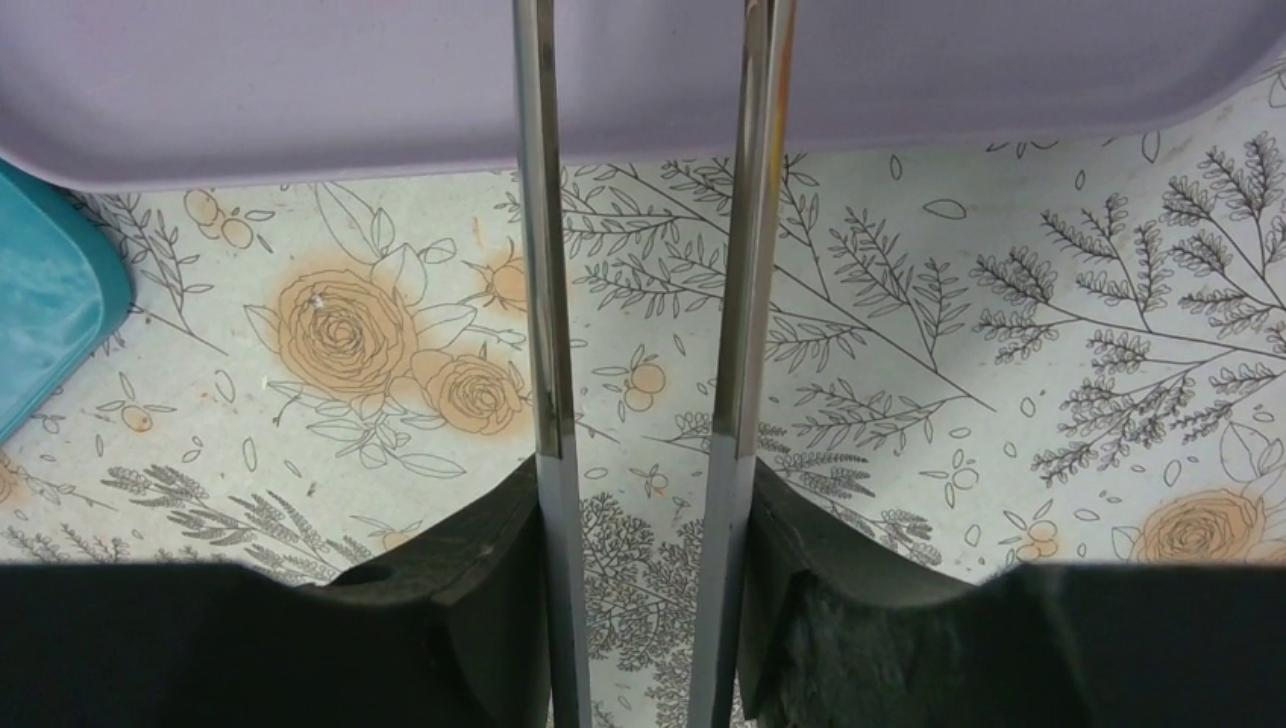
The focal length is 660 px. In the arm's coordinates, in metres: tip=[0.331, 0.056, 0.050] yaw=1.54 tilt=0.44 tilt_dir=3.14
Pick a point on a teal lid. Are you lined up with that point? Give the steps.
Teal lid: at (64, 281)
Going straight down, the gripper lands at: (649, 366)
Error right in the image: about -0.161 m
Error up in the image: about 0.029 m
Image right, in the arm's axes = (cos(yaw), sin(yaw)) = (cos(1.54), sin(1.54)) = (0.031, 1.000)
Image up, in the arm's axes = (-sin(yaw), cos(yaw)) = (-1.000, 0.031)
Move = error right * image right + error up * image up = -0.161 * (0.031, 1.000) + 0.029 * (-1.000, 0.031) = (-0.034, -0.160) m
Target = tip + move = (0.331, 0.056) + (-0.034, -0.160) = (0.297, -0.104) m
Distance to move = sqrt((-0.034)^2 + (-0.160)^2) = 0.164 m
Lined up (within 0.02 m)? 0.164 >= 0.02, so no
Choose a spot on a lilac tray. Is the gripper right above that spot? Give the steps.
Lilac tray: at (167, 91)
Going straight down, the gripper lands at: (649, 366)
Error right in the image: about -0.116 m
Error up in the image: about 0.076 m
Image right, in the arm's axes = (cos(yaw), sin(yaw)) = (cos(1.54), sin(1.54)) = (0.031, 1.000)
Image up, in the arm's axes = (-sin(yaw), cos(yaw)) = (-1.000, 0.031)
Move = error right * image right + error up * image up = -0.116 * (0.031, 1.000) + 0.076 * (-1.000, 0.031) = (-0.080, -0.114) m
Target = tip + move = (0.331, 0.056) + (-0.080, -0.114) = (0.251, -0.058) m
Distance to move = sqrt((-0.080)^2 + (-0.114)^2) = 0.139 m
Lined up (within 0.02 m)? 0.139 >= 0.02, so no
